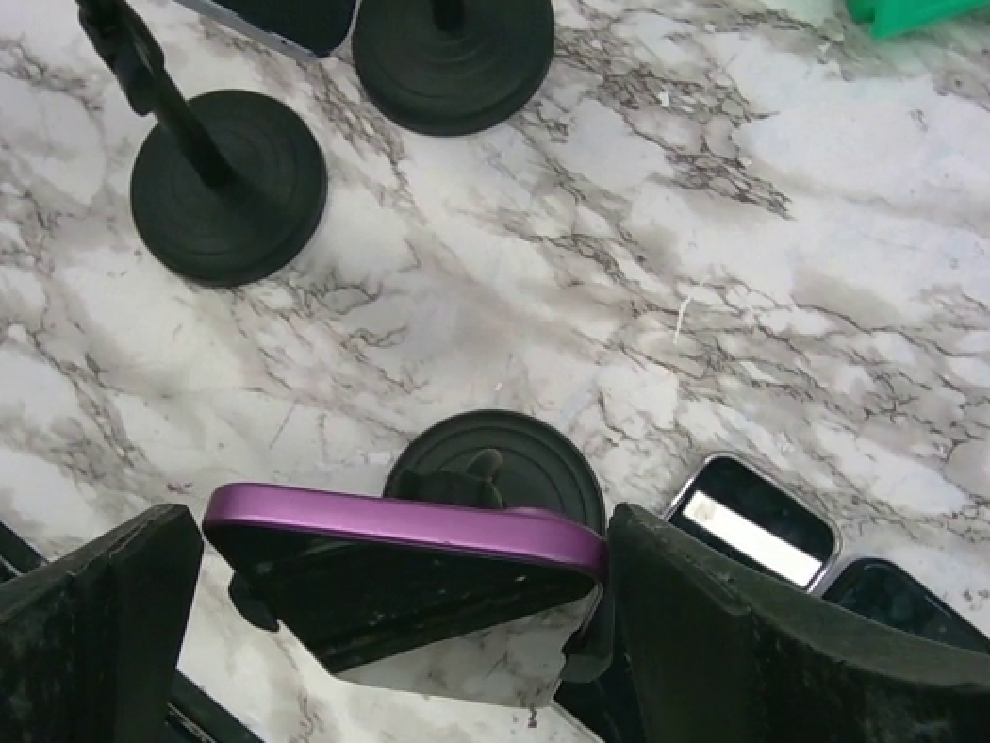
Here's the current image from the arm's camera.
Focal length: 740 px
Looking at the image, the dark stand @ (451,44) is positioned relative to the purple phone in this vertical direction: up.
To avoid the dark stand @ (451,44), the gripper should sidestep left.
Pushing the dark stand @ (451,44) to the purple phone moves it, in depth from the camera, closer
